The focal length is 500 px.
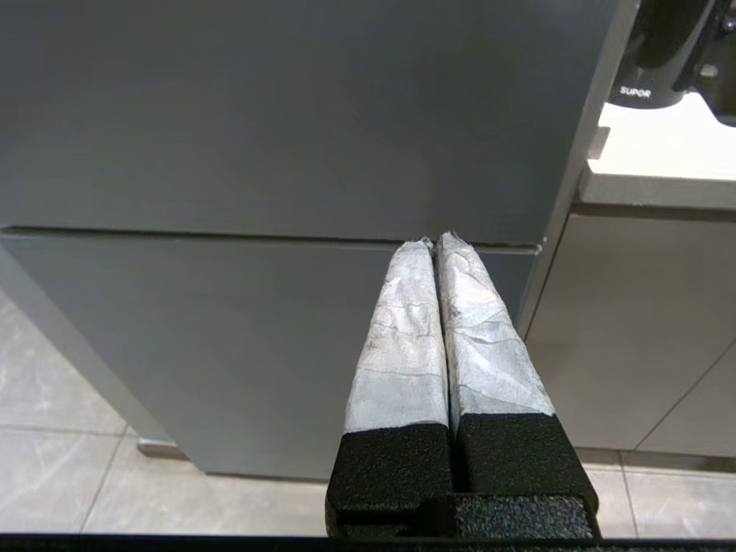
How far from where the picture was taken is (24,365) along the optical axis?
137.2cm

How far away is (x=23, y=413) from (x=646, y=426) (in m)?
1.47

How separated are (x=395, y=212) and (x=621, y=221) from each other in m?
0.29

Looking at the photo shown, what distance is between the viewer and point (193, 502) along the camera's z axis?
44.18 inches

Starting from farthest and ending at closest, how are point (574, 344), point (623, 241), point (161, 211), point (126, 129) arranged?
point (574, 344)
point (623, 241)
point (161, 211)
point (126, 129)

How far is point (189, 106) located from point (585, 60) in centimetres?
31.2

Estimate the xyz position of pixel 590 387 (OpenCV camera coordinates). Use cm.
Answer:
(40.2, 20.2, 87.7)

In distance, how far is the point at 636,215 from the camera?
568 mm

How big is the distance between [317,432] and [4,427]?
88.3 centimetres

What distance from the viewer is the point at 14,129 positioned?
0.45m

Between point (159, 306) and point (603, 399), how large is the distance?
30.48 inches

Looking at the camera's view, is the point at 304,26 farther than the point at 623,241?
No

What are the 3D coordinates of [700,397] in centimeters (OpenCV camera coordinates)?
(60.5, 22.1, 87.0)

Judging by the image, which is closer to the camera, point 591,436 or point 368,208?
point 368,208

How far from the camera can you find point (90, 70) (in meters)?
0.40

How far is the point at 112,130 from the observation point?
44.0 centimetres

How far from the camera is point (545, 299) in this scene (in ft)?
2.30

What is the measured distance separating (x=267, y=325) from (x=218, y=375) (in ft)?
0.58

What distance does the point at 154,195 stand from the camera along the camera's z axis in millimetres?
494

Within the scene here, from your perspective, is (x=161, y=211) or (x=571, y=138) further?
(x=161, y=211)

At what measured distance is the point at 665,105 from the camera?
1.934ft

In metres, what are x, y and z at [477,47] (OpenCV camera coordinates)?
(0.079, -0.166, 0.359)

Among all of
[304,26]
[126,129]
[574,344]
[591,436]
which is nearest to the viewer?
[304,26]
